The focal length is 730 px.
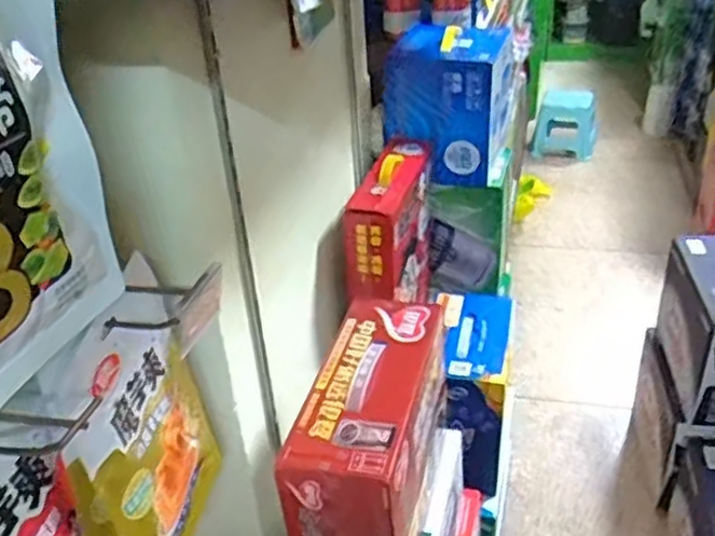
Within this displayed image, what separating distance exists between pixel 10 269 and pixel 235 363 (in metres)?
0.385

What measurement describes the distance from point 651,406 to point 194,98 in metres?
1.607

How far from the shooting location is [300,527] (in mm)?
678

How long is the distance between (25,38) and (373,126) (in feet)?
2.642

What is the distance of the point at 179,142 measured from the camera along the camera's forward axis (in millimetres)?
631

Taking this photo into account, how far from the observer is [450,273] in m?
1.321

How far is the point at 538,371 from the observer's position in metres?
2.226

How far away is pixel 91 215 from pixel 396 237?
1.925ft

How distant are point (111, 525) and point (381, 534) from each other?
24.0 cm

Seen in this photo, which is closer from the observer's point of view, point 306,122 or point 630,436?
point 306,122

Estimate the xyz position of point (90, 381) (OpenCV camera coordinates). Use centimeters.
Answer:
(-18.5, 7.8, 50.4)

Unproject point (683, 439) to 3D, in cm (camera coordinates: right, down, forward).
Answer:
(75.1, 39.6, 166.5)

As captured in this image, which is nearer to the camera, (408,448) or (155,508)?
(155,508)

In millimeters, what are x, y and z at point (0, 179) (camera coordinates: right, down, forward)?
(-181, -45, 377)

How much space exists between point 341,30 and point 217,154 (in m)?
0.356

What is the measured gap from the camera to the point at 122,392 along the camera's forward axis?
0.541 metres

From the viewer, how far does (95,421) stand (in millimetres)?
507

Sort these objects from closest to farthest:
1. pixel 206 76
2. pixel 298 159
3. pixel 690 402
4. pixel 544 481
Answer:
pixel 206 76
pixel 298 159
pixel 690 402
pixel 544 481

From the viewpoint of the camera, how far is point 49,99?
1.382 feet

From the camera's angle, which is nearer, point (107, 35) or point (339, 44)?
point (107, 35)

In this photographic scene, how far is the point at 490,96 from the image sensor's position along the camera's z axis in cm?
113.2

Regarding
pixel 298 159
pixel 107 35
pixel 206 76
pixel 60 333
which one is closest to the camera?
pixel 60 333

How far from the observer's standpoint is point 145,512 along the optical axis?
564 mm
